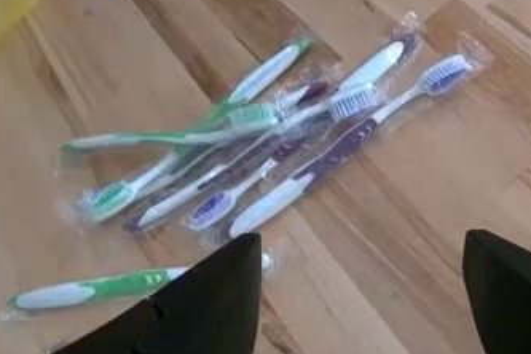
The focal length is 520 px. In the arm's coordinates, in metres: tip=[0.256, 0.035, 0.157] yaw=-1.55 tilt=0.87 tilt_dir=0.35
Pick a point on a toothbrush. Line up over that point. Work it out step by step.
Toothbrush: pixel (442, 78)
Spot straight below the gripper: (466, 341)
Offset right in the image ≈ 0.003 m
Offset up in the image ≈ 0.150 m
Image right, in the arm's axes = (cos(yaw), sin(yaw)) = (cos(-1.55), sin(-1.55)) = (0.021, -1.000)
Image up, in the arm's axes = (-sin(yaw), cos(yaw)) = (1.000, 0.021)
Move = offset right × image right + offset up × image up = 0.003 × (0.021, -1.000) + 0.150 × (1.000, 0.021) = (0.150, 0.000) m
Target = tip + move = (0.256, 0.035) + (0.150, 0.000) = (0.406, 0.035) m
Length of the move = √(0.150² + 0.000²) = 0.150 m
Lined up to begin with (within 0.02 m)? 0.150 ≥ 0.02, so no
